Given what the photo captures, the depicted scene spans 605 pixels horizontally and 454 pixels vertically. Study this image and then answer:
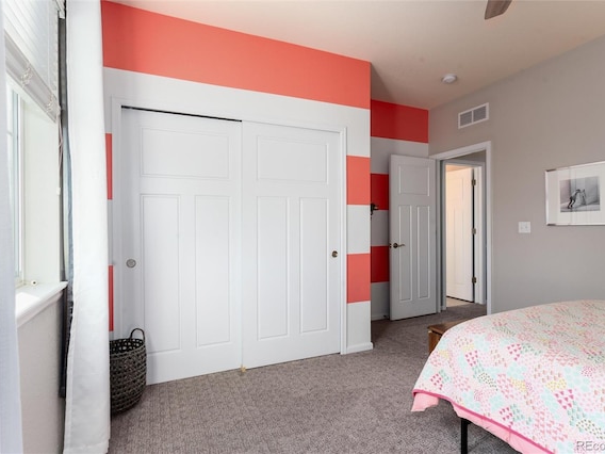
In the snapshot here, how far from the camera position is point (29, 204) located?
62.3 inches

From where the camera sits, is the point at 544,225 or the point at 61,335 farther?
the point at 544,225

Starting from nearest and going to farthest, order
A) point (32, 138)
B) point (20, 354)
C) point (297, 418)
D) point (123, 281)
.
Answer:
1. point (20, 354)
2. point (32, 138)
3. point (297, 418)
4. point (123, 281)

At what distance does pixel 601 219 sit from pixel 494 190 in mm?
981

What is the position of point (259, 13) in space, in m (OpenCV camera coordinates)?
(-0.31, -1.51, 2.35)

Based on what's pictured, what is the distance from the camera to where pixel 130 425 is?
1.89m

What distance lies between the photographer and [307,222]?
2.85 metres

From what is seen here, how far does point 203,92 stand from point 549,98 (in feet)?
9.92

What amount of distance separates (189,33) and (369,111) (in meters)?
1.62

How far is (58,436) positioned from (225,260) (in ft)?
4.52

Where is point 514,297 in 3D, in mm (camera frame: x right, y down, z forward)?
(2120, 707, 3294)

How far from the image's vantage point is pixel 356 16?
2384 millimetres

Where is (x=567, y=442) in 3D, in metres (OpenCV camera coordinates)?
(0.86, 0.70, 1.07)

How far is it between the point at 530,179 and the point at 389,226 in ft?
4.90

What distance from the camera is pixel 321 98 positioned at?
2869 mm

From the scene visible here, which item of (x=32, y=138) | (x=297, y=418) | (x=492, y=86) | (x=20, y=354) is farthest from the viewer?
(x=492, y=86)

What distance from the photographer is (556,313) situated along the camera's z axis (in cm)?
167

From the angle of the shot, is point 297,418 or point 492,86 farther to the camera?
point 492,86

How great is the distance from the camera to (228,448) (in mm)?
1694

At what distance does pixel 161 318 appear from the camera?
2411mm

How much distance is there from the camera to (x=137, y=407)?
6.80 ft

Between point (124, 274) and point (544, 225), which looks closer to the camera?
point (124, 274)

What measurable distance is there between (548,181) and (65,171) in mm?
3668
